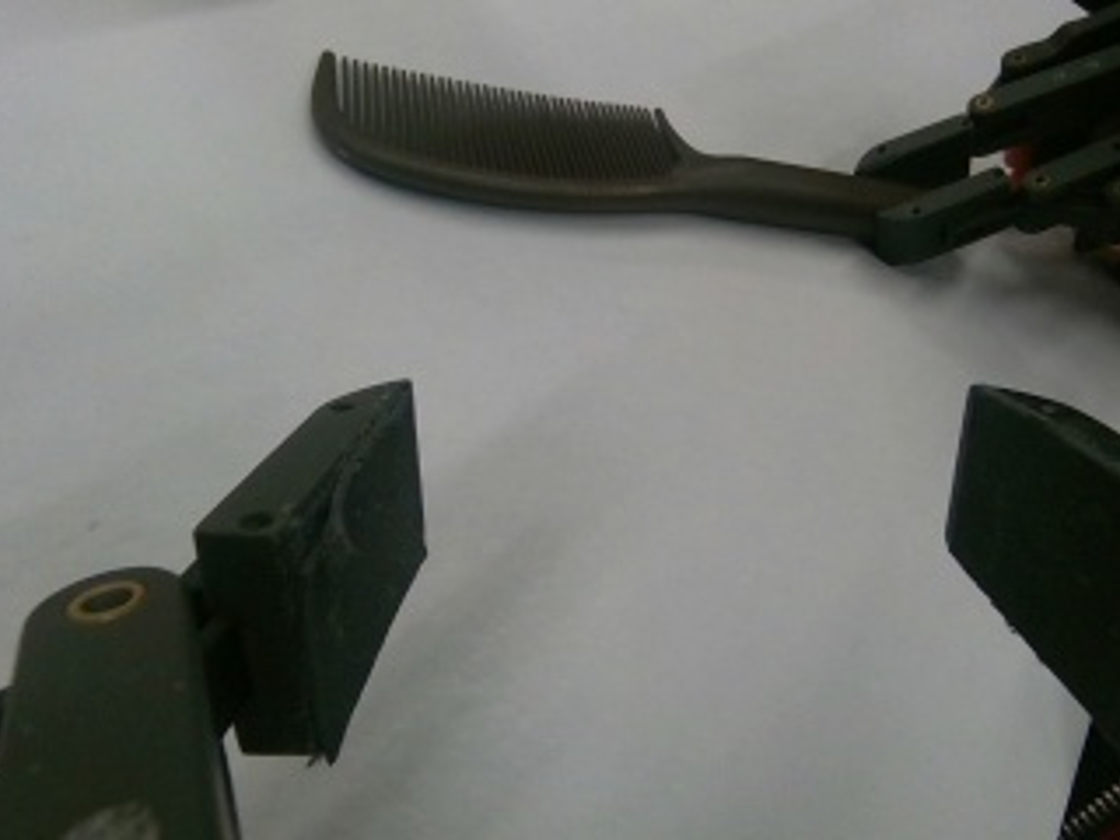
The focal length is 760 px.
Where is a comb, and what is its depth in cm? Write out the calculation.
Pixel: (467, 141)
Edge pixels: (312, 112), (877, 209)
Span in pixels = √((877 - 312)² + (209 - 112)²) = 573 px
Physical span ≈ 17.2 cm
Distance = focal length × physical span / span in pixels = 760 × 17.2 / 573 = 22.8 cm
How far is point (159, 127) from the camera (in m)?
0.179
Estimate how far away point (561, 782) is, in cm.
13.9
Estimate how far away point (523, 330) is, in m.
0.188
